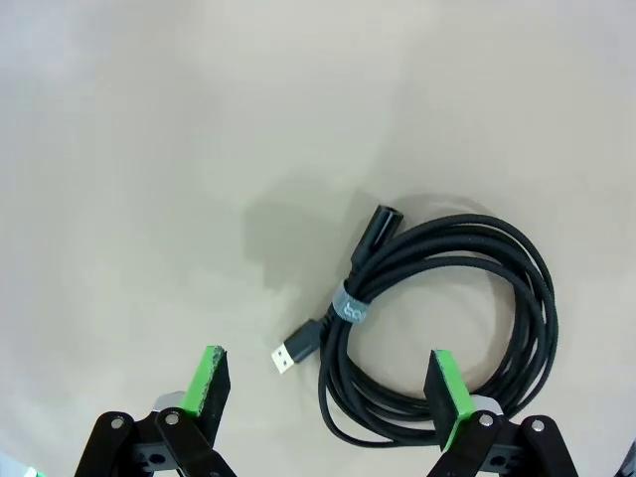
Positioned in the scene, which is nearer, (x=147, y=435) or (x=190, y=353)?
(x=147, y=435)

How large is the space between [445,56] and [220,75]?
11.0 cm

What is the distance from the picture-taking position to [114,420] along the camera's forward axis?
0.260 ft

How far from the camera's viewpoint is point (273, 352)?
198 mm

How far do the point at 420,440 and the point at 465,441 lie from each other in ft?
0.44

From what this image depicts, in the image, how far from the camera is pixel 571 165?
0.502 ft

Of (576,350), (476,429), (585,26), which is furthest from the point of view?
(576,350)

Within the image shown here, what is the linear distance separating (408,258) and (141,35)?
0.18 m

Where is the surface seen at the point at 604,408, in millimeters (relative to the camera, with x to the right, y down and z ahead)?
(223, 127, 193)

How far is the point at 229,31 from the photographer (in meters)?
0.15

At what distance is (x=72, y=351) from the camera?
0.724 ft

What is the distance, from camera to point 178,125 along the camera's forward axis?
168 mm

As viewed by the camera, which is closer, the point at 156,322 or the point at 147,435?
the point at 147,435

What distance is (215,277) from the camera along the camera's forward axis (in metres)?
0.19

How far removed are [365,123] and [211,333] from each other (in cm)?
14.3

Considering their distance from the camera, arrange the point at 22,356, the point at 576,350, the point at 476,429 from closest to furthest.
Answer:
the point at 476,429
the point at 576,350
the point at 22,356

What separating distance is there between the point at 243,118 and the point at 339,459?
0.22 meters

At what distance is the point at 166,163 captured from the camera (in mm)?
174

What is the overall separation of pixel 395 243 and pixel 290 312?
0.230 ft

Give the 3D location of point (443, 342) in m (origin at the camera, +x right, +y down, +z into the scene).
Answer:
(0.069, 0.053, 0.187)

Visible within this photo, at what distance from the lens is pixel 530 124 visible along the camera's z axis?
15.1 centimetres

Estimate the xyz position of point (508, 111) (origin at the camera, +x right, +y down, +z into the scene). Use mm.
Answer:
(93, -66, 150)

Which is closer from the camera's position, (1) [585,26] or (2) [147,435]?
(2) [147,435]
